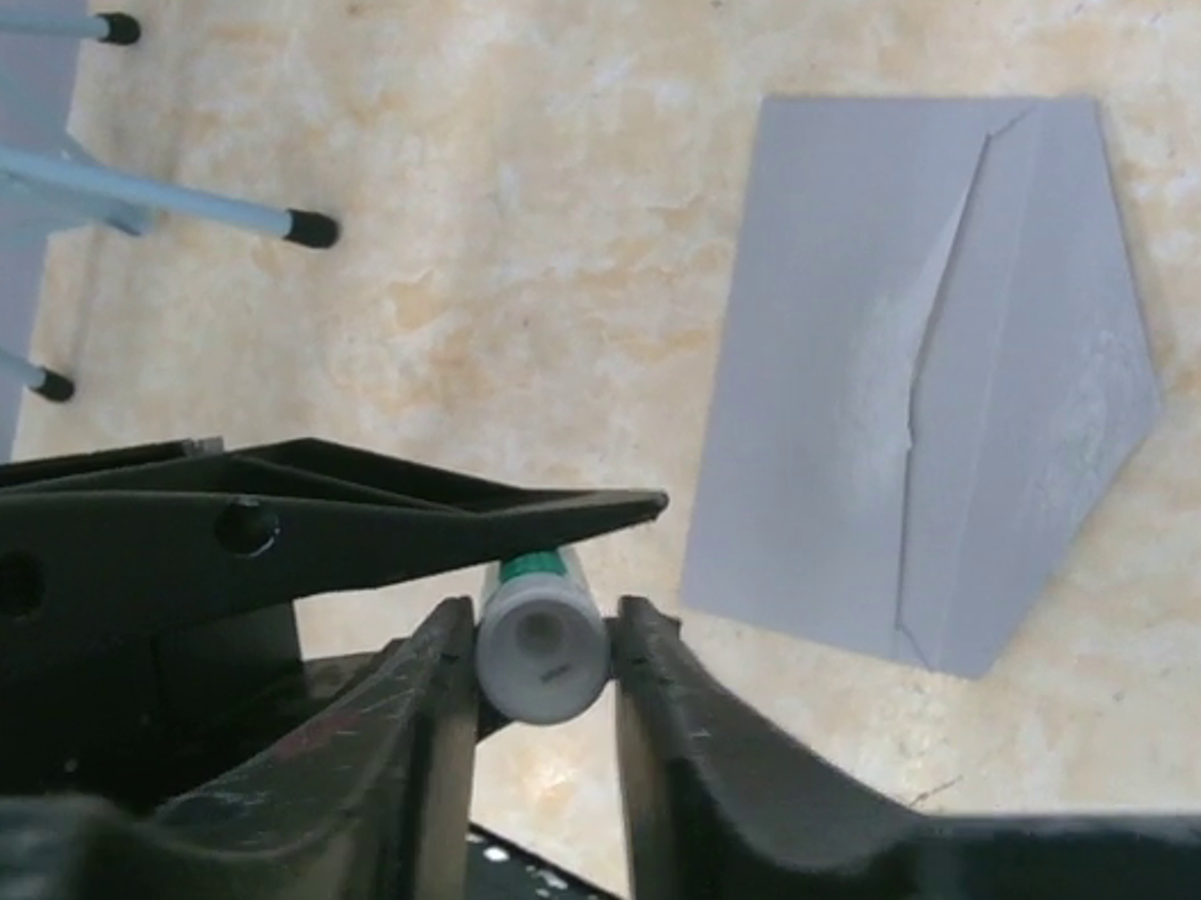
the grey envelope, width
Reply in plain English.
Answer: The grey envelope is roughly 167 millimetres across.
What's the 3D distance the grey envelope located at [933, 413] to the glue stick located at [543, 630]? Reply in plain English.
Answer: The estimated distance from the glue stick located at [543, 630] to the grey envelope located at [933, 413] is 287 millimetres.
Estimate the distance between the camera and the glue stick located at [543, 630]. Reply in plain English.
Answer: The glue stick located at [543, 630] has a depth from the camera of 140 millimetres.
